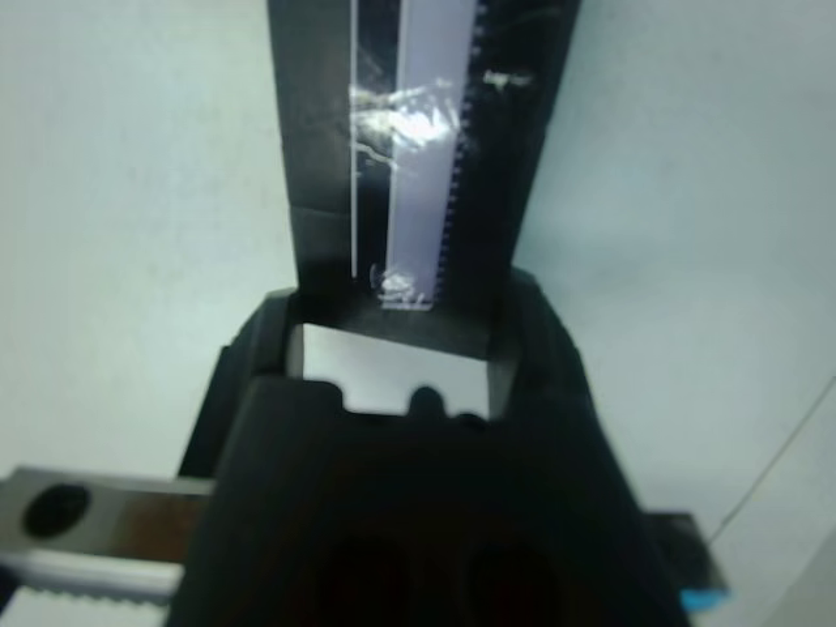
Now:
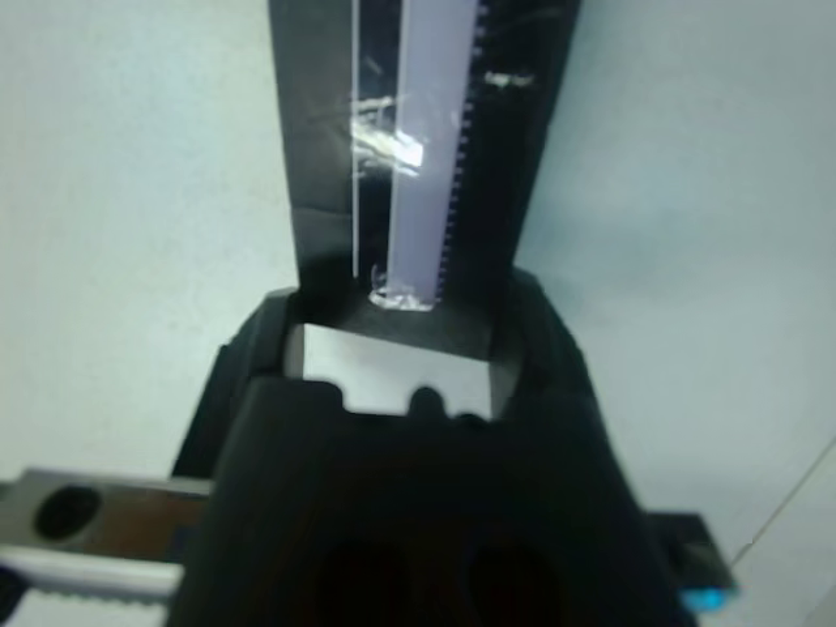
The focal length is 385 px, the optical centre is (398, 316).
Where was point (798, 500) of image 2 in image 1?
[779, 460]
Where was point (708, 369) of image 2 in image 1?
[698, 314]
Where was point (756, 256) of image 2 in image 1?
[748, 199]
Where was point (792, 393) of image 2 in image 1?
[776, 345]
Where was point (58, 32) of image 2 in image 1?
out of view
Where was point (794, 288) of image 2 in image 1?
[782, 234]
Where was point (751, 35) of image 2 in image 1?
out of view
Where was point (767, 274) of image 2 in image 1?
[757, 219]
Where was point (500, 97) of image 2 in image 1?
on the gripper
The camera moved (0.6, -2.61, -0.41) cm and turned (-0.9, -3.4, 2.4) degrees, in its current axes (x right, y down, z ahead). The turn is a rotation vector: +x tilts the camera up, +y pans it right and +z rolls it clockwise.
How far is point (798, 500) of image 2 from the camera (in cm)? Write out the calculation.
Same point in image 1: (779, 460)
Lens distortion: too large to triangulate
Estimated depth ≈ 15.7 cm
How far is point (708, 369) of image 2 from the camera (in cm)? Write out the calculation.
Same point in image 1: (698, 314)
Lens distortion: small
Without the rotation = (698, 314) rotated by (0.9, 3.4, -2.4) degrees = (736, 294)
Disparity in y = 294 - 369 = -75 px
Pixels from centre = 294 - 316 = -22 px
Depth = (focal length · move down - pixels from centre · move ahead) / disparity = (385 · (-2.61) - (-22) · (-0.41)) / (-75) = (-1004.85 - 9.02) / (-75) = -1013.87 / (-75) = 13.5 cm
